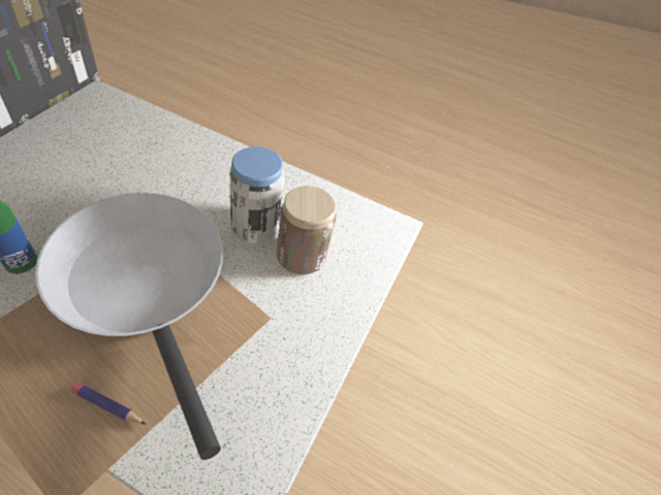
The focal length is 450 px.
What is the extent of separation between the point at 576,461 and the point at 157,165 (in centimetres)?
127.4

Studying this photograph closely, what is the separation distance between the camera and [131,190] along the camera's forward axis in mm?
724

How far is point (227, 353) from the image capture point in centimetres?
57.4

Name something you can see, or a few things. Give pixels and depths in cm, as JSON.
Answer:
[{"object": "marker", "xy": [105, 403], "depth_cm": 49.7}, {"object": "bottle", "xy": [0, 229], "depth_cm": 53.0}, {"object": "jar", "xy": [306, 229], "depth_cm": 59.5}, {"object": "pan", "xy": [136, 281], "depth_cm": 61.3}]

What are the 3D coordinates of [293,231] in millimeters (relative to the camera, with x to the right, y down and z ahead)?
(-50, -21, 598)

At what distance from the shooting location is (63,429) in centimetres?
48.4

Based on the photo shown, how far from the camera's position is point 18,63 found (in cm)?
73.1

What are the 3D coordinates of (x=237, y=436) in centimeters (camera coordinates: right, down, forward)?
(-10.9, 21.9, 51.5)

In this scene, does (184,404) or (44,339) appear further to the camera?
(44,339)

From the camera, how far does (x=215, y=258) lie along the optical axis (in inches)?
24.65

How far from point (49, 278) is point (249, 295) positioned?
26.3cm

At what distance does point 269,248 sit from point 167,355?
24.3 centimetres

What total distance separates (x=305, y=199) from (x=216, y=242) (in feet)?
0.470

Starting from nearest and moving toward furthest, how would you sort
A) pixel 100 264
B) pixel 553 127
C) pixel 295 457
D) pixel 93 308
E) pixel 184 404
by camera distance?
1. pixel 184 404
2. pixel 295 457
3. pixel 93 308
4. pixel 100 264
5. pixel 553 127

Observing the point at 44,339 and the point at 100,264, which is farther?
the point at 100,264

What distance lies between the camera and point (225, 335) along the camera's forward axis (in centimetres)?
58.9

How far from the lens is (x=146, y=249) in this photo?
649mm

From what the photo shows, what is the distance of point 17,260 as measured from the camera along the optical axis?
576 millimetres
